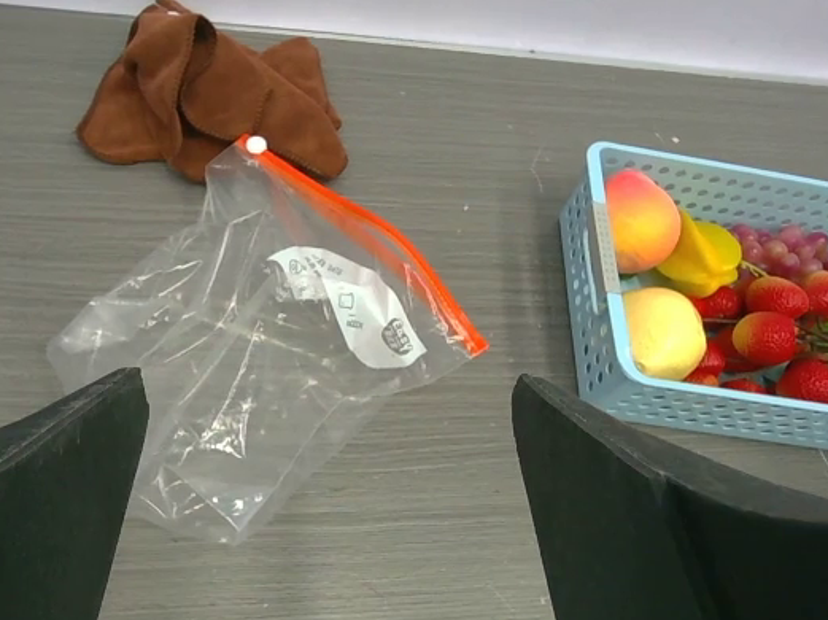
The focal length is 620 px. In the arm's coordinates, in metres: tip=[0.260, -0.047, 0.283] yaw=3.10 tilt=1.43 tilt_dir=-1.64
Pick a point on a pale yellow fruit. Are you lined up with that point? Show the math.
Pale yellow fruit: pixel (663, 320)
Where the gripper would land if lowered straight down: (269, 570)
Error right in the picture ≈ 0.252 m
Error up in the picture ≈ 0.152 m
Picture right, in the arm's axes = (cos(yaw), sin(yaw)) = (cos(3.10), sin(3.10)) = (-0.999, 0.042)
Picture up, in the arm's axes = (-sin(yaw), cos(yaw)) = (-0.042, -0.999)
Move = error right × picture right + error up × picture up = 0.252 × (-0.999, 0.042) + 0.152 × (-0.042, -0.999) = (-0.258, -0.141) m
Goal = tip + move = (0.260, -0.047) + (-0.258, -0.141) = (0.002, -0.188) m
Length of the move = √((-0.258)² + (-0.141)²) = 0.294 m
Lined up (within 0.02 m)? 0.294 ≥ 0.02, so no
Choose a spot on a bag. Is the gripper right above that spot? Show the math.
Bag: pixel (285, 312)
Where the gripper would land if lowered straight down: (269, 570)
Error right in the picture ≈ 0.001 m
Error up in the picture ≈ 0.177 m
Picture right, in the arm's axes = (cos(yaw), sin(yaw)) = (cos(3.10), sin(3.10)) = (-0.999, 0.042)
Picture up, in the arm's axes = (-sin(yaw), cos(yaw)) = (-0.042, -0.999)
Move = error right × picture right + error up × picture up = 0.001 × (-0.999, 0.042) + 0.177 × (-0.042, -0.999) = (-0.008, -0.177) m
Goal = tip + move = (0.260, -0.047) + (-0.008, -0.177) = (0.252, -0.224) m
Length of the move = √((-0.008)² + (-0.177)²) = 0.177 m
Lined up (within 0.02 m)? 0.177 ≥ 0.02, so no
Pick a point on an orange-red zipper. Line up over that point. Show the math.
Orange-red zipper: pixel (452, 310)
Where the gripper would land if lowered straight down: (269, 570)
Error right in the picture ≈ 0.105 m
Error up in the picture ≈ 0.148 m
Picture right, in the arm's axes = (cos(yaw), sin(yaw)) = (cos(3.10), sin(3.10)) = (-0.999, 0.042)
Picture up, in the arm's axes = (-sin(yaw), cos(yaw)) = (-0.042, -0.999)
Move = error right × picture right + error up × picture up = 0.105 × (-0.999, 0.042) + 0.148 × (-0.042, -0.999) = (-0.111, -0.143) m
Goal = tip + move = (0.260, -0.047) + (-0.111, -0.143) = (0.149, -0.190) m
Length of the move = √((-0.111)² + (-0.143)²) = 0.181 m
Lined up to begin with (within 0.02 m)? 0.181 ≥ 0.02, so no
